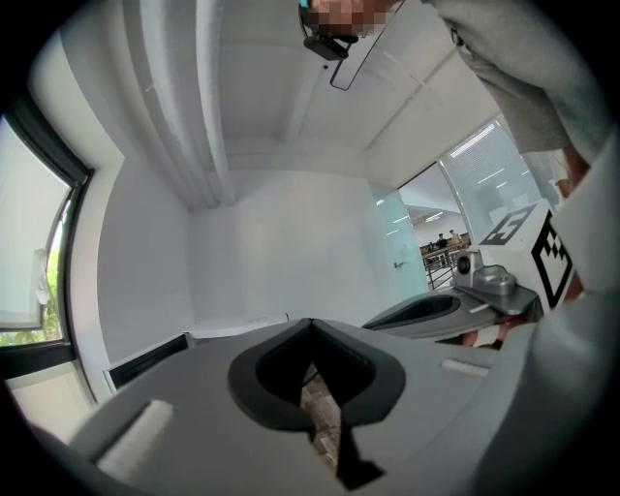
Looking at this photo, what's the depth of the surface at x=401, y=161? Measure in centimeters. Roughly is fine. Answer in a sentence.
The estimated depth of the surface at x=401, y=161 from the camera is 220 cm.
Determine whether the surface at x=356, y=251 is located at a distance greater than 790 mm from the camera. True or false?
true
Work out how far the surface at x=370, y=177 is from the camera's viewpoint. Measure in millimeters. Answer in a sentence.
From where the picture was taken, the surface at x=370, y=177 is about 2472 mm away.
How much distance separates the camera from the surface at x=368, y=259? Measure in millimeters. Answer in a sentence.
Relative to the camera, the surface at x=368, y=259 sits at a depth of 1818 mm.
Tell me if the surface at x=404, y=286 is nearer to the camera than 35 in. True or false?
false
